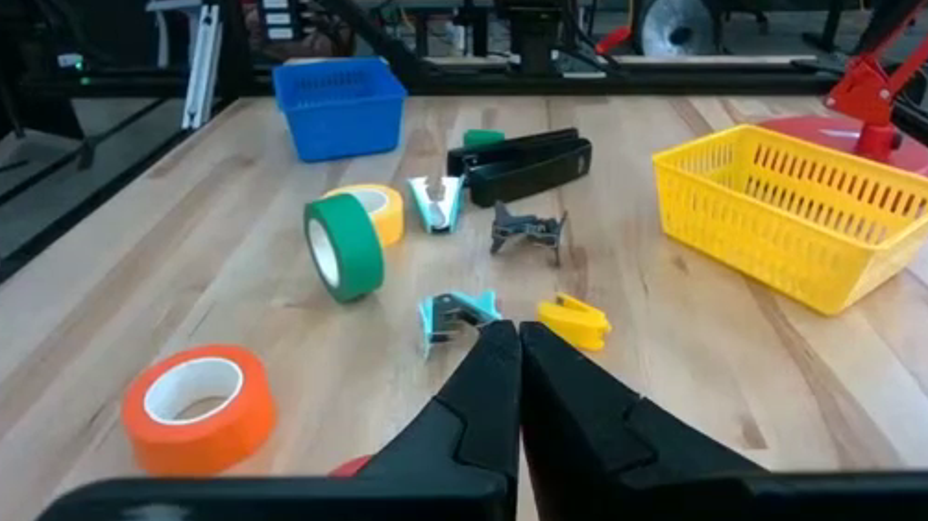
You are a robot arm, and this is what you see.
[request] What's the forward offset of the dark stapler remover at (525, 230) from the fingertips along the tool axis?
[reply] About 29.3 centimetres.
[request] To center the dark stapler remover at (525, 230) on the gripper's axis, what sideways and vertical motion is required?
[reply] Right: 2.5 centimetres / down: 7.4 centimetres.
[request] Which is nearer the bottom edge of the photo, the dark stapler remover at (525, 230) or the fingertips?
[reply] The fingertips.
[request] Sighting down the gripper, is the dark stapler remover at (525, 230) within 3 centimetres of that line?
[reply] no
